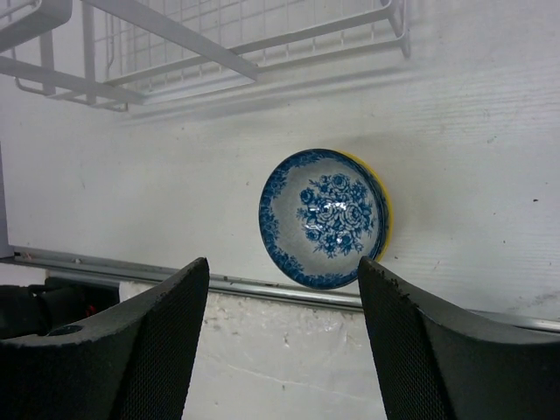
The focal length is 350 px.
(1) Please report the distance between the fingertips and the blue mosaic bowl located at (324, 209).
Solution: 182 mm.
